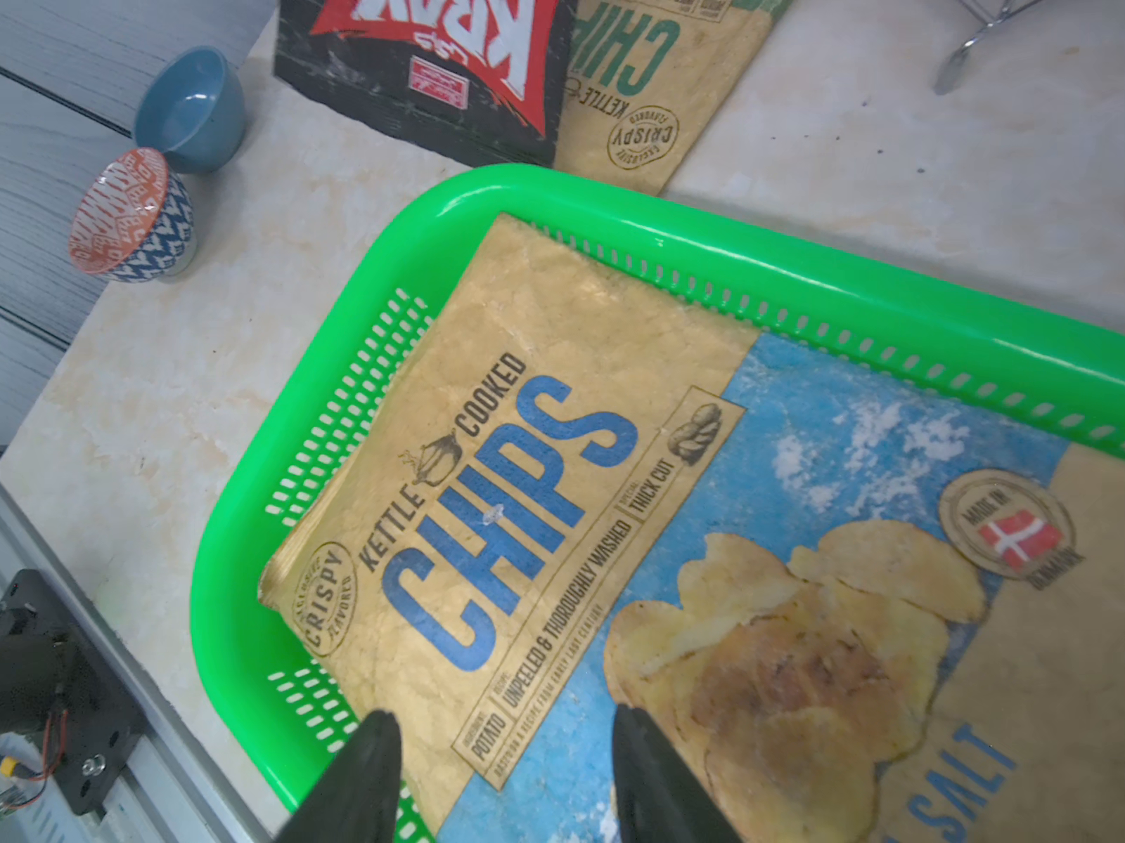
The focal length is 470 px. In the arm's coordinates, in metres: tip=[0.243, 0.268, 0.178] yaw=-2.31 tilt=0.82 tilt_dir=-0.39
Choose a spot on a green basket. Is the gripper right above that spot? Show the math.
Green basket: at (1044, 384)
Going straight down, the gripper lands at: (579, 674)
Offset right in the image: about 0.140 m
Offset up in the image: about 0.080 m
Image right, in the arm's axes = (cos(yaw), sin(yaw)) = (cos(-2.31), sin(-2.31)) = (-0.674, -0.739)
Image up, in the arm's axes = (-sin(yaw), cos(yaw)) = (0.739, -0.674)
Move = offset right * image right + offset up * image up = 0.140 * (-0.674, -0.739) + 0.080 * (0.739, -0.674) = (-0.035, -0.157) m
New position = tip + move = (0.243, 0.268) + (-0.035, -0.157) = (0.208, 0.111) m
Distance to move = sqrt((-0.035)^2 + (-0.157)^2) = 0.161 m
Lined up (within 0.02 m)? 0.161 >= 0.02, so no
